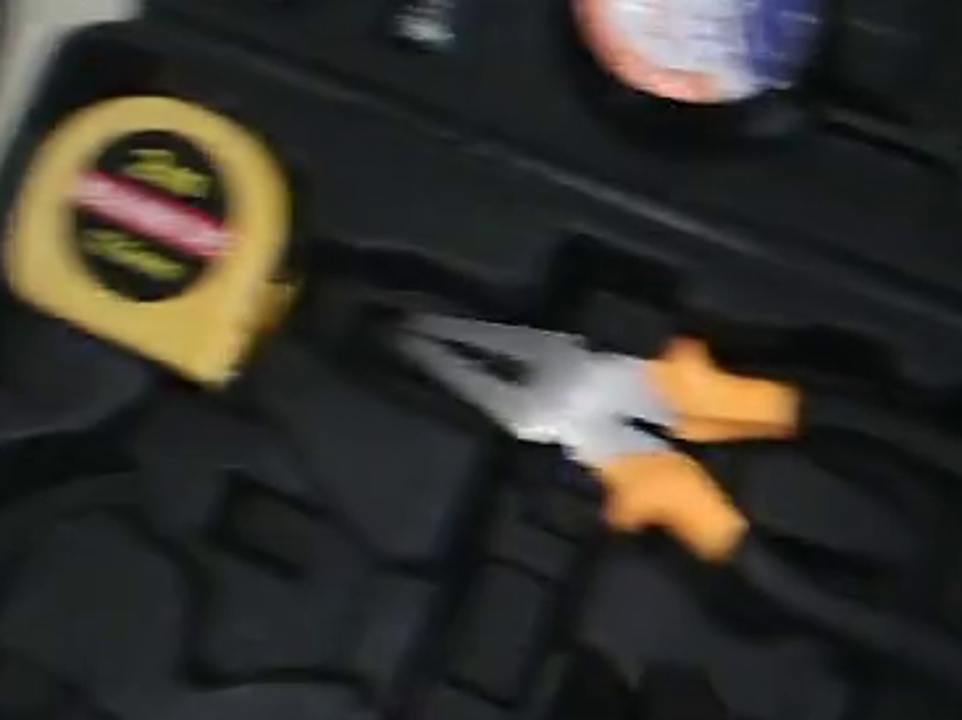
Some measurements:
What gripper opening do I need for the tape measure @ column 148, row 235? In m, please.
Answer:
That'd be about 0.064 meters.
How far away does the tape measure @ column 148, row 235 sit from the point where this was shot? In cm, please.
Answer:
The tape measure @ column 148, row 235 sits about 28.7 centimeters away.
